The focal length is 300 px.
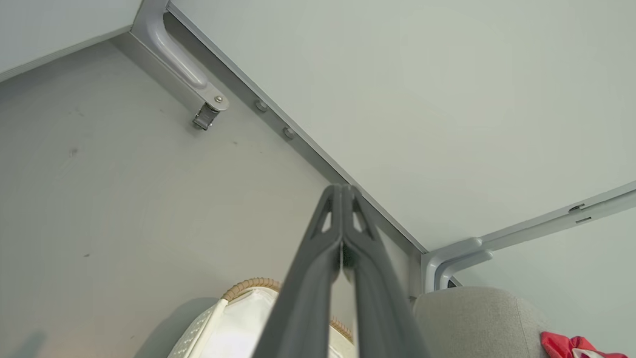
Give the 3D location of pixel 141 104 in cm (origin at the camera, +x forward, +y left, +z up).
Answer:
(55.6, 32.5, 13.9)

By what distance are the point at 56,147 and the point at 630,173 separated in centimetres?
105.6

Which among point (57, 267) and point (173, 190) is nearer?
point (57, 267)

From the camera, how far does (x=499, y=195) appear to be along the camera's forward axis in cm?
69.7

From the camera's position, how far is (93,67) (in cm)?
52.3

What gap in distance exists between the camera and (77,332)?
0.366 meters

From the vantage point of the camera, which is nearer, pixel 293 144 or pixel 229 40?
pixel 229 40

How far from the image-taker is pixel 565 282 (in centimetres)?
82.7

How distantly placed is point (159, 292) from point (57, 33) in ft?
1.237

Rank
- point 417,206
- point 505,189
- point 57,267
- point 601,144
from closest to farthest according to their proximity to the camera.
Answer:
1. point 57,267
2. point 601,144
3. point 505,189
4. point 417,206

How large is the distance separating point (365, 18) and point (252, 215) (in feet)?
1.423

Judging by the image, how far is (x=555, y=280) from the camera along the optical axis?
833mm

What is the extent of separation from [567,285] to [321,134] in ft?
2.839

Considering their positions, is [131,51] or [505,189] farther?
[505,189]

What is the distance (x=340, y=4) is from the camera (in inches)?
20.62

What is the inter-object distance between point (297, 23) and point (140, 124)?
13.46 inches

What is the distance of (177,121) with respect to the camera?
1.945 feet

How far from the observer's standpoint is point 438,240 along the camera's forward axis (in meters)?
0.850

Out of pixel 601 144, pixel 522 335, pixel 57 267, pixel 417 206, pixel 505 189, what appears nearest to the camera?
pixel 57 267

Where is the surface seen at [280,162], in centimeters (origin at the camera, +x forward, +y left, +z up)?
(73.6, 9.2, 4.0)

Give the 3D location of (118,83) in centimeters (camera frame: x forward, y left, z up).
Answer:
(54.3, 36.1, 17.3)

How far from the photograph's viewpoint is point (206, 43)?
64.6cm

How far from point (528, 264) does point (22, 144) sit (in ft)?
3.731
